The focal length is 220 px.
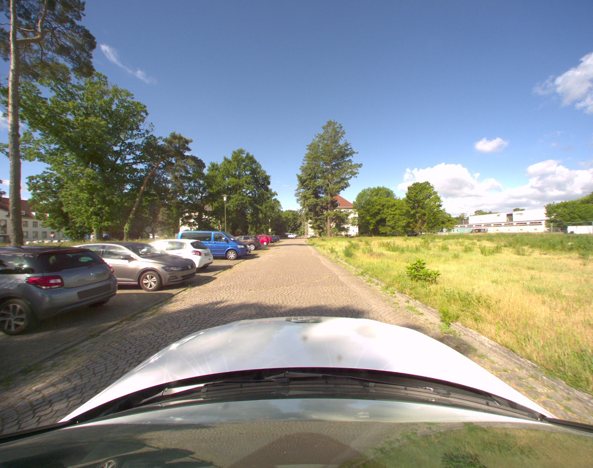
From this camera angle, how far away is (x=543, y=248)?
43.4 feet

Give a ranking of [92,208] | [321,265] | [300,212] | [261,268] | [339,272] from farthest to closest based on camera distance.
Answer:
1. [300,212]
2. [92,208]
3. [321,265]
4. [261,268]
5. [339,272]

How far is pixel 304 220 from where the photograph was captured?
58.0 metres

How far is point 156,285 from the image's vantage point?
663cm

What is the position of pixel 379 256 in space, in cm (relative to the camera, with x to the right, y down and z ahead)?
(425, 129, 1199)

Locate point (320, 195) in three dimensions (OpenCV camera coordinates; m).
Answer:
(5.57, -10.18, 61.93)

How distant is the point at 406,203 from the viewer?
44753mm

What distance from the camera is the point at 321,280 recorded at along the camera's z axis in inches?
293

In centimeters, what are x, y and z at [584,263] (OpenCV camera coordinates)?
(1134, 120, 886)

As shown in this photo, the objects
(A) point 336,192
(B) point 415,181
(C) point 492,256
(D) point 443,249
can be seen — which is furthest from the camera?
(A) point 336,192

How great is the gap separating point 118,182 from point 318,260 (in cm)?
3944

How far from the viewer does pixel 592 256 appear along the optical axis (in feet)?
33.4

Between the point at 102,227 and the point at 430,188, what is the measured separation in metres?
58.1

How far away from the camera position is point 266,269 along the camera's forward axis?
9922 millimetres

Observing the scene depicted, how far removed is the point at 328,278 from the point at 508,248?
49.1 feet

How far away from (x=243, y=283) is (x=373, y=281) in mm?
4229

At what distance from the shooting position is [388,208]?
58.2 m

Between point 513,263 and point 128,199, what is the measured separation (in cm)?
4894

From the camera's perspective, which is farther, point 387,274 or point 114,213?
point 114,213

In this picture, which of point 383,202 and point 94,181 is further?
point 383,202

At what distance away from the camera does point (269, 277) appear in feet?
26.1

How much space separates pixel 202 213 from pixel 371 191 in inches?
2259

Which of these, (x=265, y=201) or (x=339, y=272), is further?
(x=265, y=201)
